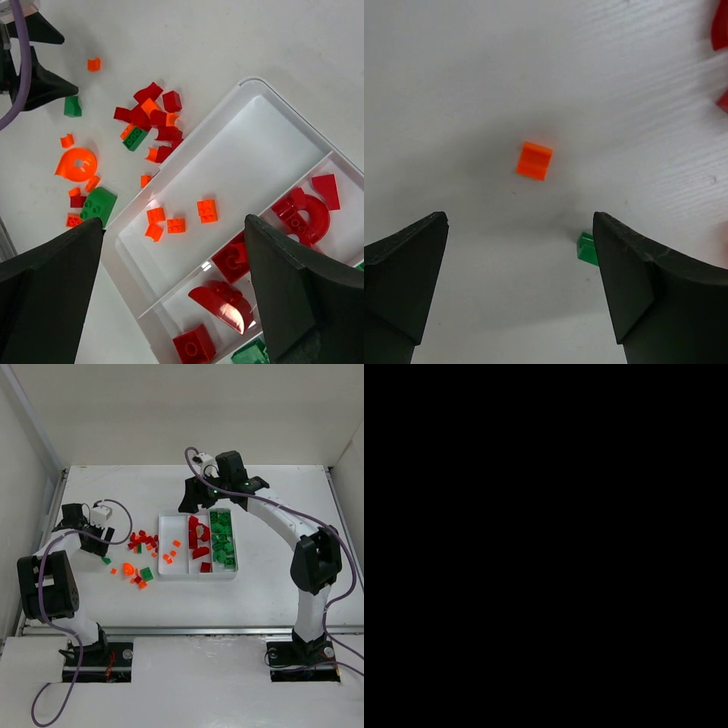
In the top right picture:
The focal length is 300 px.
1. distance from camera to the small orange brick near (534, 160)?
15.8 cm.
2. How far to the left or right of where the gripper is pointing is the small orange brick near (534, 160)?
0.9 cm right.
